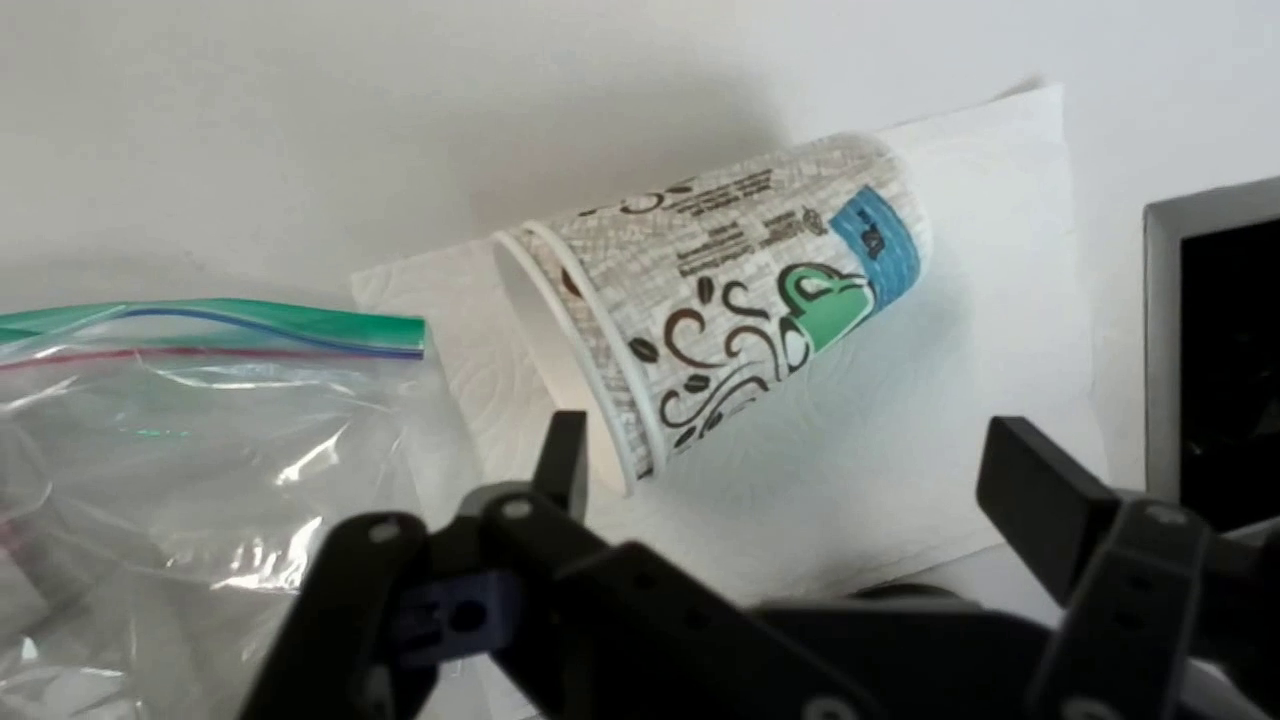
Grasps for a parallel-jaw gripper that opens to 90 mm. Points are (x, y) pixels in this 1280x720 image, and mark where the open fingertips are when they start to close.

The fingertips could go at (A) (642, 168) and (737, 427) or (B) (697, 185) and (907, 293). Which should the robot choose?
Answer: A

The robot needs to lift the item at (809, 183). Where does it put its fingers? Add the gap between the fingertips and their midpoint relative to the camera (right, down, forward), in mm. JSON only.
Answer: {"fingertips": [[644, 160], [760, 409]], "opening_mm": 85, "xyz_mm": [18, -22, 222]}

